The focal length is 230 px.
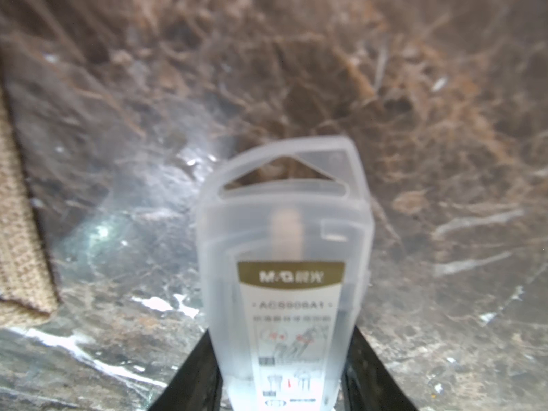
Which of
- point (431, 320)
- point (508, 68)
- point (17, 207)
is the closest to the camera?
point (508, 68)

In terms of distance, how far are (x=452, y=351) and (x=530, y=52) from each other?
11.0 cm

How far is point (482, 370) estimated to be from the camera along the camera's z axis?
4.29 inches

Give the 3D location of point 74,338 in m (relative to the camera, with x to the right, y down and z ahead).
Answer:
(-0.092, 0.057, 0.110)

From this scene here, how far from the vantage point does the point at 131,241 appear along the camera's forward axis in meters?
0.076

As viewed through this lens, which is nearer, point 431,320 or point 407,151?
point 407,151

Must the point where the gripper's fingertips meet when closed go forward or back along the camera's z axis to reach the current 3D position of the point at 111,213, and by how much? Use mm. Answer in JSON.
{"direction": "back", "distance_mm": 25}

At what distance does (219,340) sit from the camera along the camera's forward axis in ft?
0.234

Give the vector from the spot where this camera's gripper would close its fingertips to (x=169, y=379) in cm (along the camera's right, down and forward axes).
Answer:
(-6.1, 3.9, 3.4)

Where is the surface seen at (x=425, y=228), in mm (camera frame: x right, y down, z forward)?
(46, 6, 67)

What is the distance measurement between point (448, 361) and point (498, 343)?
0.022 metres

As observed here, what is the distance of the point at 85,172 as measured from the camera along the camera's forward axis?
0.064 metres

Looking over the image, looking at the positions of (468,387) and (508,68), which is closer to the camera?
(508,68)

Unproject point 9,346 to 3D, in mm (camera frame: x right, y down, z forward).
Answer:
(-130, 65, 118)

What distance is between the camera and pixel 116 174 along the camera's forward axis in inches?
2.50

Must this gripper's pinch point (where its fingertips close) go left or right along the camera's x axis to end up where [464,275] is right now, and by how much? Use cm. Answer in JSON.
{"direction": "right", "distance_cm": 6.1}

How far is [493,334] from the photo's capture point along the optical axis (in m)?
0.093

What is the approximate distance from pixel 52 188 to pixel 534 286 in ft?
0.517

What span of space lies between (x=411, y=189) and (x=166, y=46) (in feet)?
0.217

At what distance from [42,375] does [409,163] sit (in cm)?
20.7

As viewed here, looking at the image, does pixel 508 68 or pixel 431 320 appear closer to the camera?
pixel 508 68

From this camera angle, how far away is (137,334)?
0.346ft

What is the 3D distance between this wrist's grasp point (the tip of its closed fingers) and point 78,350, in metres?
0.103

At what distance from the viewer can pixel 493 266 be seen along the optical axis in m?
0.074

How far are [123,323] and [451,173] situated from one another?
131mm

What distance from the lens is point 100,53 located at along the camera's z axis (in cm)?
4.9

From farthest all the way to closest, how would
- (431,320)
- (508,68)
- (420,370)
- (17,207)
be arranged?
(420,370), (431,320), (17,207), (508,68)
